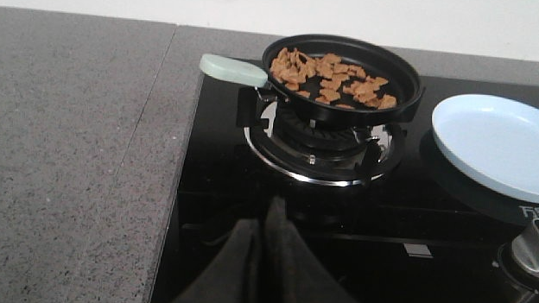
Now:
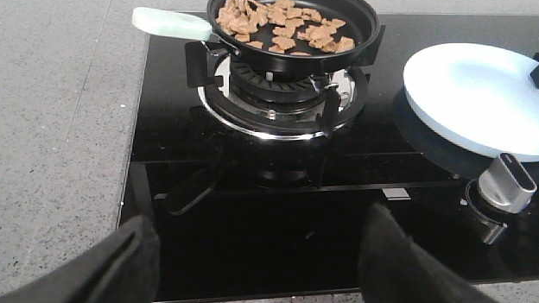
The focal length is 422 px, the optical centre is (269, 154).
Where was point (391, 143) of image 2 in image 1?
[425, 199]
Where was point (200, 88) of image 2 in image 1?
[246, 128]
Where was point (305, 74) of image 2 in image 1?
[347, 125]
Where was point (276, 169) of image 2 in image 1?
[312, 212]
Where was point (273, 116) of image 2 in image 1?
[313, 161]
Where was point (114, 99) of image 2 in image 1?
[167, 131]
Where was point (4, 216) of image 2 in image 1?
[60, 228]
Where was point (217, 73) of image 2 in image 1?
[263, 116]
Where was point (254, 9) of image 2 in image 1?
[304, 62]
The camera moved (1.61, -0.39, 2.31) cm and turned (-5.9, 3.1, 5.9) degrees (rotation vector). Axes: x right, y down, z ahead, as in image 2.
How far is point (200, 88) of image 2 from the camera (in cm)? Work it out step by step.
Match in image 1: (246, 128)
Lens distortion: small
With the camera's turn undone = (246, 128) rotated by (5.9, -3.1, -5.9) degrees = (218, 88)
Disparity in x = 218 - 200 = 18 px
Pixels from centre = 218 - 269 = -51 px
Depth = (focal length · move right - pixels from centre · move ahead) / disparity = (422 · 1.61 - (-51) · 2.31) / 18 = (679.42 - (-117.81)) / 18 = 797.23 / 18 = 44.3 cm
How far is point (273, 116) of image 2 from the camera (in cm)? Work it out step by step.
Match in image 1: (313, 161)
Lens distortion: small
With the camera's turn undone = (313, 161) rotated by (5.9, -3.1, -5.9) degrees = (288, 114)
Disparity in x = 288 - 273 = 15 px
Pixels from centre = 288 - 269 = 19 px
Depth = (focal length · move right - pixels from centre · move ahead) / disparity = (422 · 1.61 - 19 · 2.31) / 15 = (679.42 - 43.89) / 15 = 635.53 / 15 = 42.4 cm
